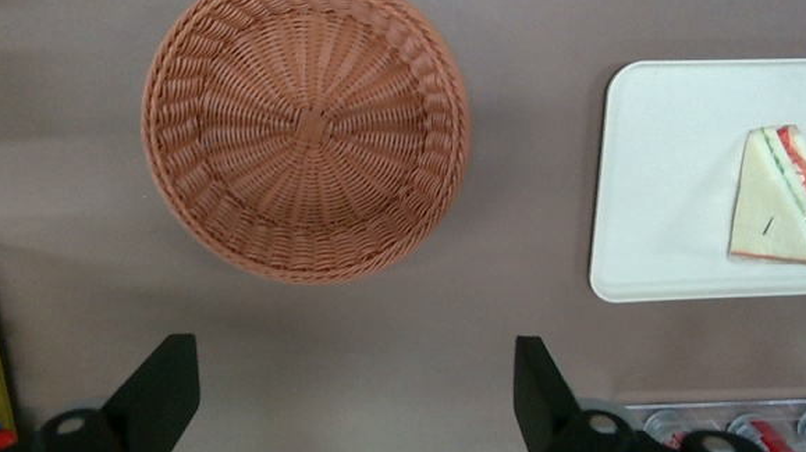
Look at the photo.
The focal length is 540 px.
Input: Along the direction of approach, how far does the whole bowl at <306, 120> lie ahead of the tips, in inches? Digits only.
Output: 14.5
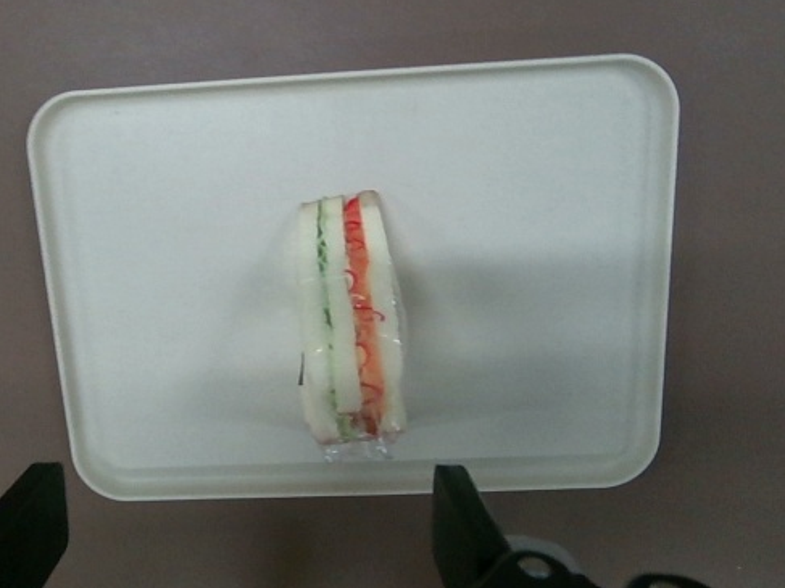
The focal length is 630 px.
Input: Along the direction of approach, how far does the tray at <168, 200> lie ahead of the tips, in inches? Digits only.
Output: 9.2
